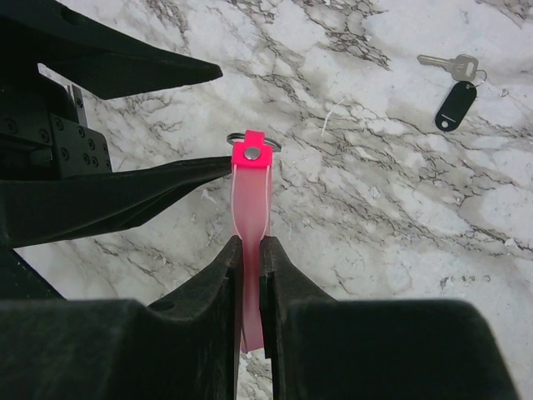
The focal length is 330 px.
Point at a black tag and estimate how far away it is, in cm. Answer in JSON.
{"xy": [463, 93], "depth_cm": 29.2}
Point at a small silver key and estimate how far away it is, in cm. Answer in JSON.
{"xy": [461, 67], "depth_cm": 29.6}
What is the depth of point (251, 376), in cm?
30.3
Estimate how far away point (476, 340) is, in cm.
3.2
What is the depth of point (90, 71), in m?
0.16
